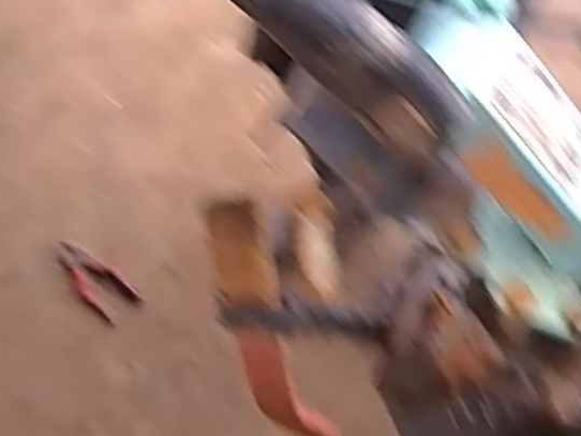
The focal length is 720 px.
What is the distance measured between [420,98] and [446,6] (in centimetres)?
5.6

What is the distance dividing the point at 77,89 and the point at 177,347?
731mm

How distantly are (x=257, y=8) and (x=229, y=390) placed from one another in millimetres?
786

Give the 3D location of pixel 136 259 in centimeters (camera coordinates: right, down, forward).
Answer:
(-27.8, 7.2, 137.9)

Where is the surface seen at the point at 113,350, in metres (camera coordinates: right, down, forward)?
(-0.243, 0.181, 1.063)

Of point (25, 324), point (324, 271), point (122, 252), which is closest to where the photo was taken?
point (324, 271)

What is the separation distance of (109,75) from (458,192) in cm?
126.2

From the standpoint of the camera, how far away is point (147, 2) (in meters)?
1.71

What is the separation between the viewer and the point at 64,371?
3.431ft

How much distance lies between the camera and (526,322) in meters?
0.40

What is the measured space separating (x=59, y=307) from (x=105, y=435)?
0.22m

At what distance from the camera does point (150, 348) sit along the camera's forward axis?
105.8 cm

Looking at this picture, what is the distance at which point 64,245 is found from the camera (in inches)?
47.47

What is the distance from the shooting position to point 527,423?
896mm

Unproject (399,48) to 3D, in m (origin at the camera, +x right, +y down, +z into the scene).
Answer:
(0.046, -0.071, 0.293)

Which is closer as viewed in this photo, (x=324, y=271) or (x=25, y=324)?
(x=324, y=271)

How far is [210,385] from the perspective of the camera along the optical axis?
100.6 cm

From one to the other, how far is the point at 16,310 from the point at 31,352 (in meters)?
0.08

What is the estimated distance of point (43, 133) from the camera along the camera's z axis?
1.54m

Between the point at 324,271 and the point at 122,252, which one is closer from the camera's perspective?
the point at 324,271

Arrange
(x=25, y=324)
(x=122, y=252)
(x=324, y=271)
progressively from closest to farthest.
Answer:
1. (x=324, y=271)
2. (x=25, y=324)
3. (x=122, y=252)

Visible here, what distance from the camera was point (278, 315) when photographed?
58.7 cm
